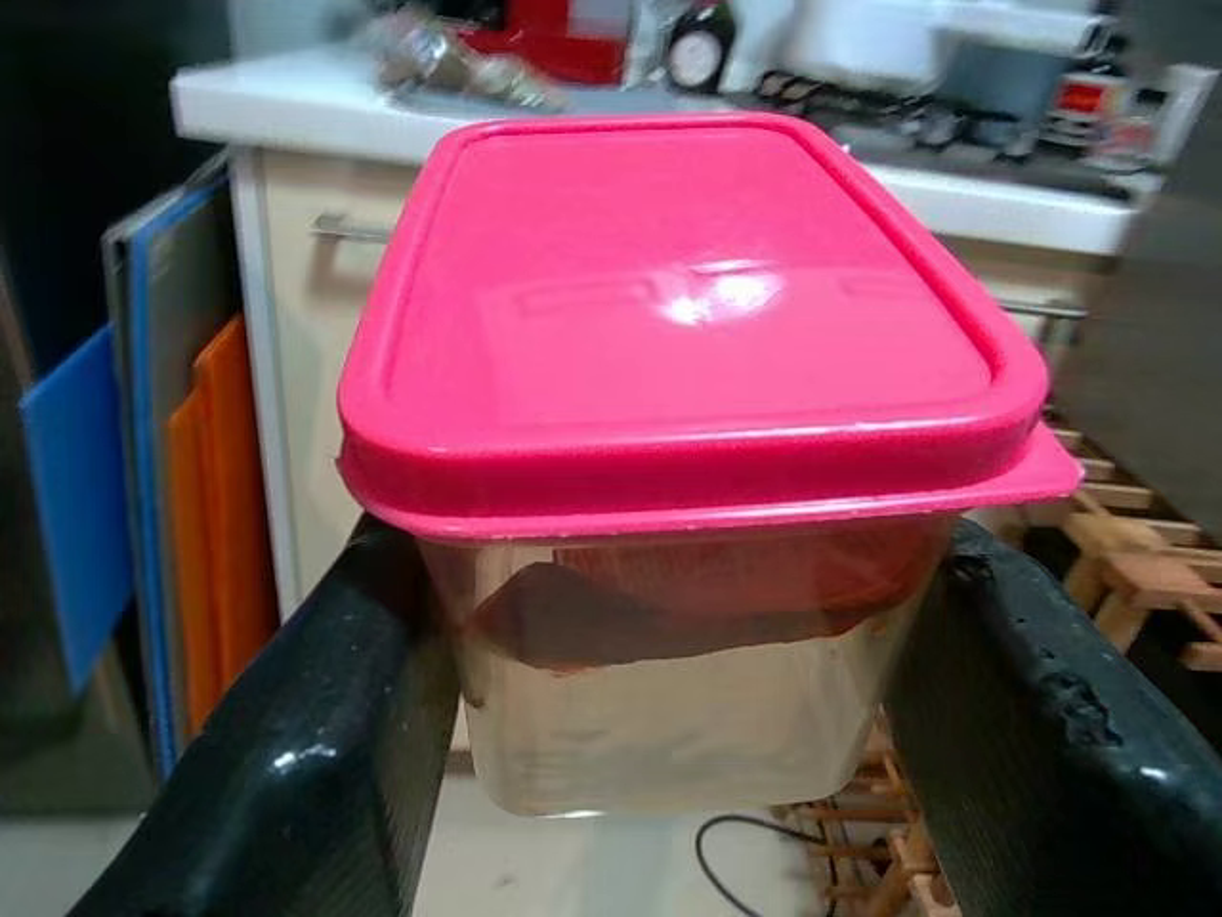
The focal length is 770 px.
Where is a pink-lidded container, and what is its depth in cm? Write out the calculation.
Pixel: (680, 402)
Edge pixels: (342, 473), (1058, 448)
Span in the image = √((1058 - 342)² + (473 - 448)²) = 716 px
Actual span ≈ 6.1 cm
Distance = focal length × actual span / span in the image = 770 × 6.1 / 716 = 6.6 cm
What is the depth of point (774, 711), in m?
0.09
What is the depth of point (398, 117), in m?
0.52
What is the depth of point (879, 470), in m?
0.06
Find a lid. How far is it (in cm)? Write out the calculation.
Pixel: (642, 323)
Edge pixels: (356, 336), (999, 310)
Span in the image = √((999 - 356)² + (336 - 310)²) = 644 px
Actual span ≈ 6.1 cm
Distance = focal length × actual span / span in the image = 770 × 6.1 / 644 = 7.3 cm
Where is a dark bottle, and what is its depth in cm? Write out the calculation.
Pixel: (707, 29)
Edge pixels: (671, 34), (729, 54)
Span in the image = √((729 - 671)² + (54 - 34)²) = 61 px
Actual span ≈ 7.2 cm
Distance = focal length × actual span / span in the image = 770 × 7.2 / 61 = 90.9 cm
